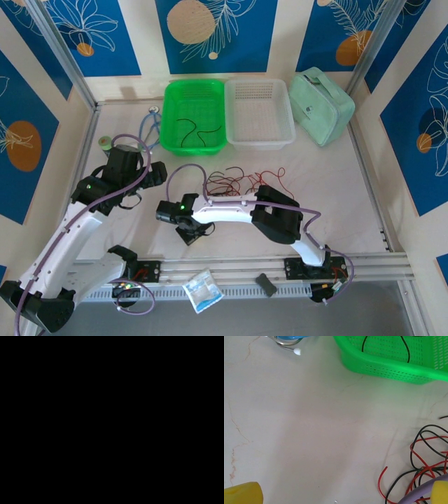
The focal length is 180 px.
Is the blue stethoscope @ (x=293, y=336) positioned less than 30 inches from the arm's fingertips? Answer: Yes
